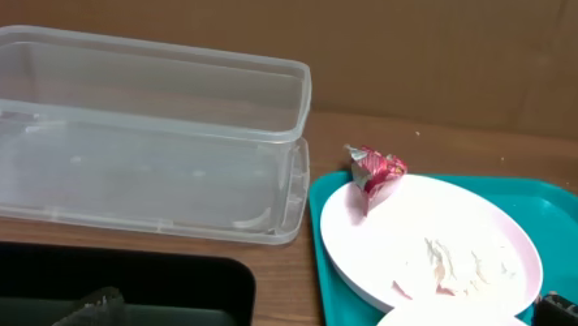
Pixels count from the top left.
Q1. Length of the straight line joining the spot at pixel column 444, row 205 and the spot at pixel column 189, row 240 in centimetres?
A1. 23.8 cm

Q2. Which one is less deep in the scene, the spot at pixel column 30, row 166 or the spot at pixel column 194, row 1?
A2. the spot at pixel column 30, row 166

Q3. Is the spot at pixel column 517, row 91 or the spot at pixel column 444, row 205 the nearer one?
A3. the spot at pixel column 444, row 205

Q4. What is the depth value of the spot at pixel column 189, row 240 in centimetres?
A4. 35.5 cm

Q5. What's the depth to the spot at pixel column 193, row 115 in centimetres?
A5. 49.5 cm

